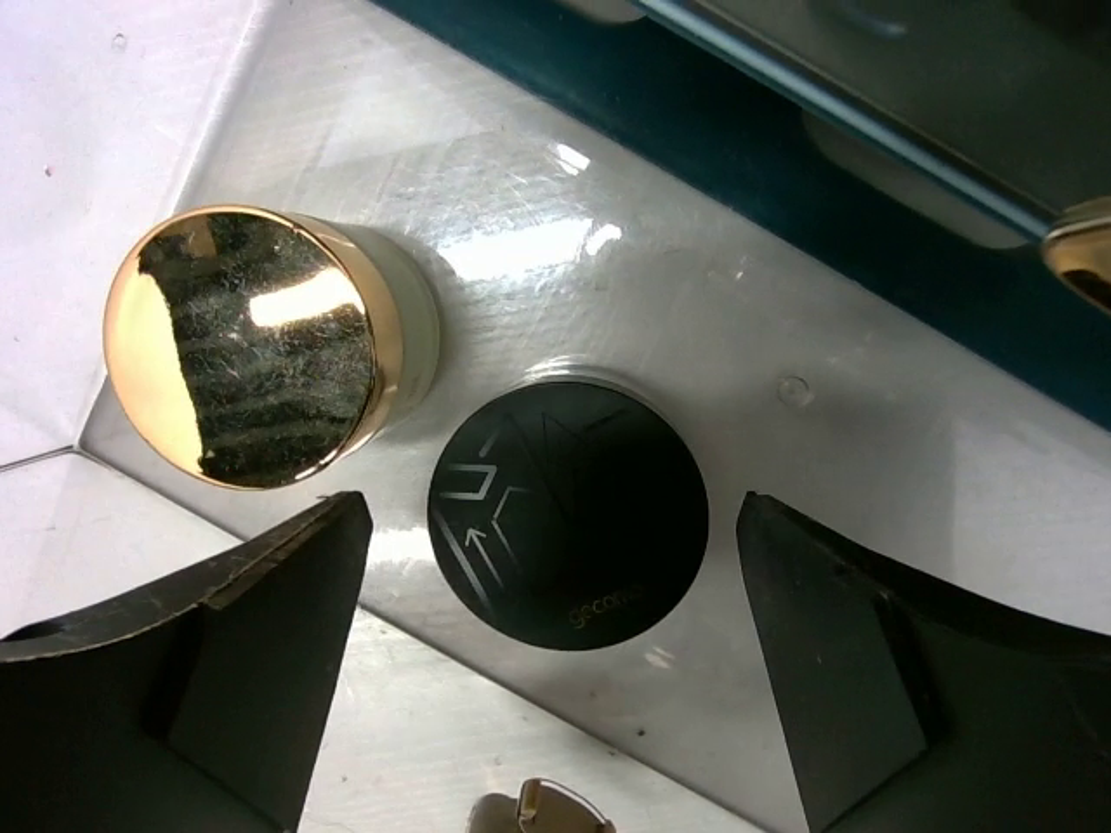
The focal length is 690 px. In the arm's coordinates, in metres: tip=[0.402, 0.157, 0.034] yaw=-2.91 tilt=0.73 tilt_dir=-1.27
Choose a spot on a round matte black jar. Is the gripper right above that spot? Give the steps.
Round matte black jar: pixel (568, 511)
Going straight down, the gripper lands at: (549, 509)
Offset right in the picture ≈ 0.004 m
Offset up in the picture ≈ 0.000 m
Picture right, in the arm's axes = (cos(yaw), sin(yaw)) = (cos(-2.91), sin(-2.91)) = (-0.973, -0.230)
Picture up, in the arm's axes = (-sin(yaw), cos(yaw)) = (0.230, -0.973)
Move = offset right × picture right + offset up × picture up = 0.004 × (-0.973, -0.230) + 0.000 × (0.230, -0.973) = (-0.004, -0.001) m
Target = tip + move = (0.402, 0.157) + (-0.004, -0.001) = (0.398, 0.156) m
Length of the move = √((-0.004)² + (-0.001)²) = 0.004 m
Lined up (within 0.02 m)? 0.004 < 0.02, so yes
